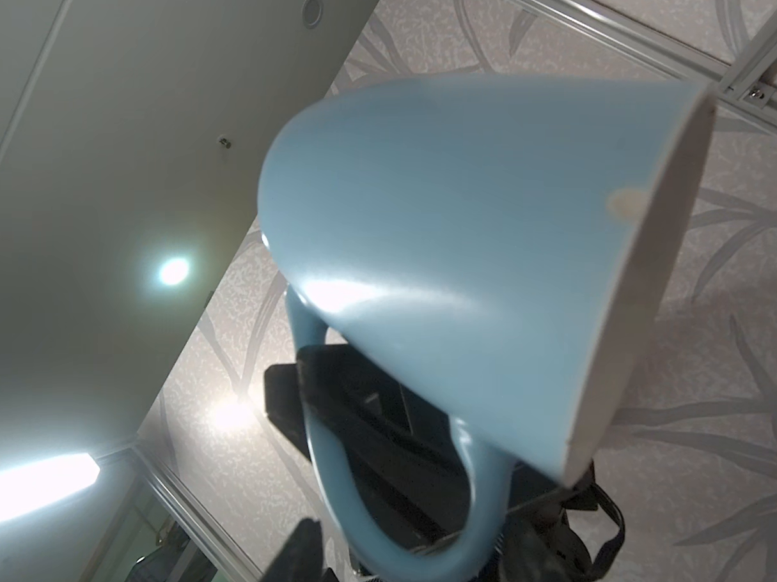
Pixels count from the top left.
Question: Is the fingertip distance to the mug near x=474, y=209 shorter than 5 cm? True or false?
Answer: False.

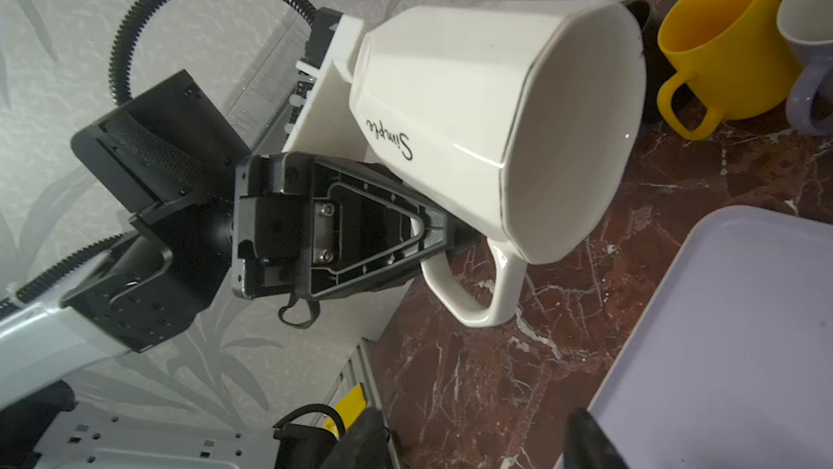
Question: Is the fingertip distance to the lilac tray near x=824, y=387 shorter than 60 cm? True or false?
Answer: True.

